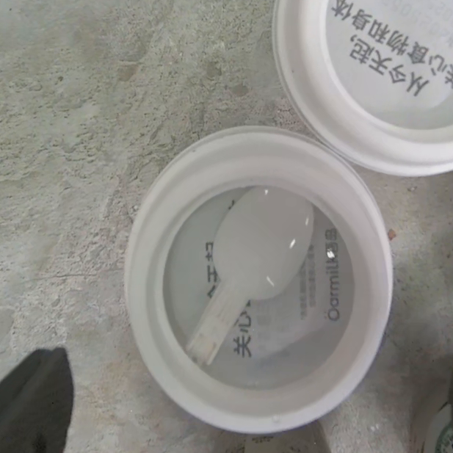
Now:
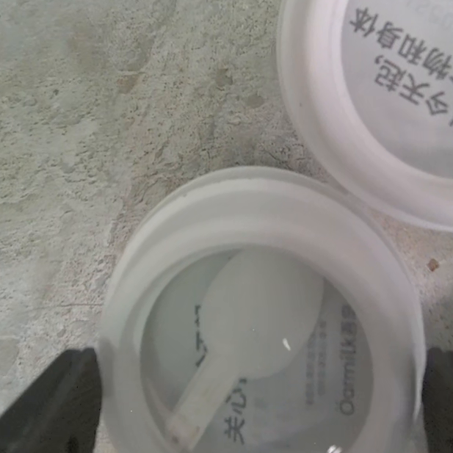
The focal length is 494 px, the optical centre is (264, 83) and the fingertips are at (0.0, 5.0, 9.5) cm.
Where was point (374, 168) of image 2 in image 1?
[351, 120]
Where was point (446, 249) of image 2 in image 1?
[402, 220]
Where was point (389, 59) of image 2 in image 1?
[361, 38]
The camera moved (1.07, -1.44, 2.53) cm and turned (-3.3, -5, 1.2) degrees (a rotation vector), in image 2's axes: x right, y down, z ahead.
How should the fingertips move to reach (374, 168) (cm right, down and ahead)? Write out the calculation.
Match in image 1: (351, 120)
Lens distortion: small
Without the rotation = (351, 120) rotated by (3.3, 5, -1.2) degrees = (396, 90)
Shift in y = 90 - 168 = -78 px
Pixels from centre = 90 - 83 = 7 px
Depth = (focal length * move down - pixels from centre * move ahead) / shift = (494 * (-1.44) - 7 * 2.53) / (-78) = (-711.36 - 17.71) / (-78) = -729.07 / (-78) = 9.3 cm
Right of the camera = (x - centre x) * depth / focal length = (374 - 264) * 9.3 / 494 = 2.1 cm
Down from the camera = (y - centre y) * depth / focal length = (168 - 83) * 9.3 / 494 = 1.6 cm
Offset = (right, down, depth) - fingertips = (2.1, 1.6, 9.3) - (0.0, 5.0, 9.5) = (2.1, -3.4, -0.2) cm
Would the fingertips close on that exact spot? no
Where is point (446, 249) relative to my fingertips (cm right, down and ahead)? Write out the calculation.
Match in image 1: (402, 220)
Lens distortion: small
Without the rotation = (402, 220) rotated by (3.3, 5, -1.2) degrees = (450, 190)
Shift in y = 190 - 249 = -59 px
Pixels from centre = 190 - 83 = 107 px
Depth = (focal length * move down - pixels from centre * move ahead) / shift = (494 * (-1.44) - 107 * 2.53) / (-59) = (-711.36 - 270.71) / (-59) = -982.07 / (-59) = 16.6 cm
Right of the camera ~ 6.1 cm
Down from the camera ~ 5.2 cm
Offset = (right, down, depth) - fingertips = (6.1, 5.2, 16.6) - (0.0, 5.0, 9.5) = (6.1, 0.2, 7.1) cm
Would the fingertips close on that exact spot? no
